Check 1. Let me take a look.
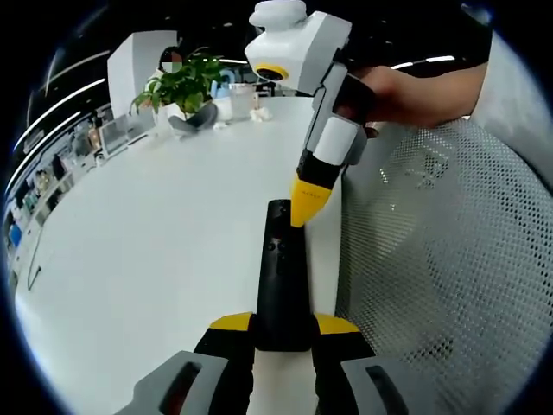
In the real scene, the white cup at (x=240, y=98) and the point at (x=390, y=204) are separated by 0.573m, point to point.
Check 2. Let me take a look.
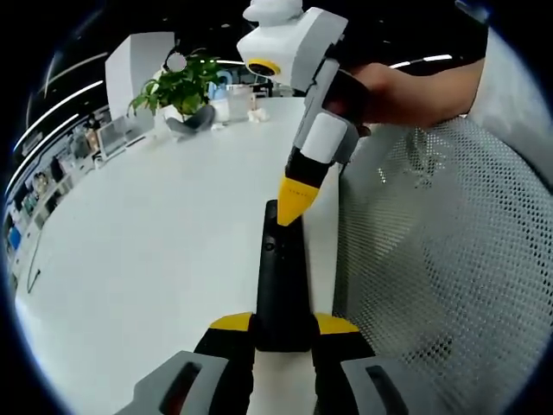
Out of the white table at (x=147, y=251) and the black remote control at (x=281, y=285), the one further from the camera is the white table.
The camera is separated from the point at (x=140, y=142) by 0.594m.
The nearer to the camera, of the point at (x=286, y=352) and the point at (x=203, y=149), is the point at (x=286, y=352).
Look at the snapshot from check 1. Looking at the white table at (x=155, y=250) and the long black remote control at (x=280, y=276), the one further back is the white table.
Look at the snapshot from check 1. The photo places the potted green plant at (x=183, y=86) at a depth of 0.413m.
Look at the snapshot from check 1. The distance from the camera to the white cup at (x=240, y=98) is 0.492m.
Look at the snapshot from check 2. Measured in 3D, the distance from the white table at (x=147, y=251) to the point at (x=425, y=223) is 0.284m.
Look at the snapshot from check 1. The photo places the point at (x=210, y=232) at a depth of 0.185m.
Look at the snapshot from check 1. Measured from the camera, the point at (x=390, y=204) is 0.166m away.
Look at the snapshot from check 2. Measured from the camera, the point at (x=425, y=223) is 0.121m away.
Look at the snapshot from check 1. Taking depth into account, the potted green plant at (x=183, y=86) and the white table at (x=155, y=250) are 0.582m apart.
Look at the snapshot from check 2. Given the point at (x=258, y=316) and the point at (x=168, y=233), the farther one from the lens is the point at (x=168, y=233).
